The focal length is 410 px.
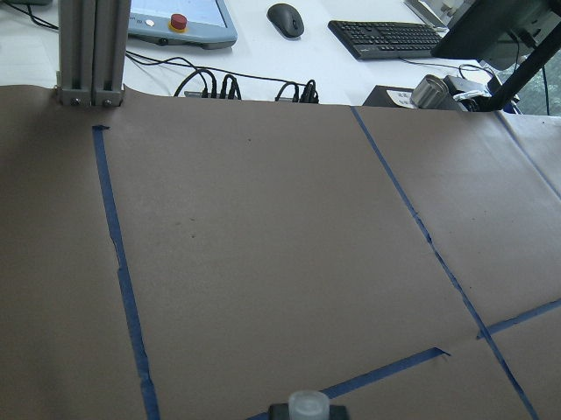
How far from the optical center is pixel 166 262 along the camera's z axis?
0.397m

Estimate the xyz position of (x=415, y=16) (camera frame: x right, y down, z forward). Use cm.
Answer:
(44.5, -64.8, 134.2)

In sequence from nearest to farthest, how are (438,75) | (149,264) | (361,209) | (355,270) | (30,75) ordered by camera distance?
(149,264)
(355,270)
(361,209)
(30,75)
(438,75)

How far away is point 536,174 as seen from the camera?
2.619 feet

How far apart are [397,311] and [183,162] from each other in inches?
11.93

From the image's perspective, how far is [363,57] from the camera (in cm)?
100.9

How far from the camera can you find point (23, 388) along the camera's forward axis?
0.975 feet

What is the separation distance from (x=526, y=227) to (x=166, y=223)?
0.583 metres

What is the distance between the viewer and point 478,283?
0.550 metres

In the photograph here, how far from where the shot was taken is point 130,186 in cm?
43.1

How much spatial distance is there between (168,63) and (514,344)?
69.3 cm

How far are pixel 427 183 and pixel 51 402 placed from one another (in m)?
0.556

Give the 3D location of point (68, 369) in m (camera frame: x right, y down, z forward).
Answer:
(-0.164, 0.122, 0.315)

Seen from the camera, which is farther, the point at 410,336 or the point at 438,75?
the point at 438,75

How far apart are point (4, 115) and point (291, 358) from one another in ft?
1.263

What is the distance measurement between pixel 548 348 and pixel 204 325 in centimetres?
45.2

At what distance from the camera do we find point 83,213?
0.394 m

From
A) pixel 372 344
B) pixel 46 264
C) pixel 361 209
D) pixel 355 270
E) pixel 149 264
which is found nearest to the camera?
pixel 46 264

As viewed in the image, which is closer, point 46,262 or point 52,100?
point 46,262

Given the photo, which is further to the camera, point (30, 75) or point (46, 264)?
point (30, 75)

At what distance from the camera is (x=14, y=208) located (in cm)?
37.1

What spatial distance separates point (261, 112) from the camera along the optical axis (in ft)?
1.919

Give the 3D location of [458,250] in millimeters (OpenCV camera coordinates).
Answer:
(250, 54, 574)
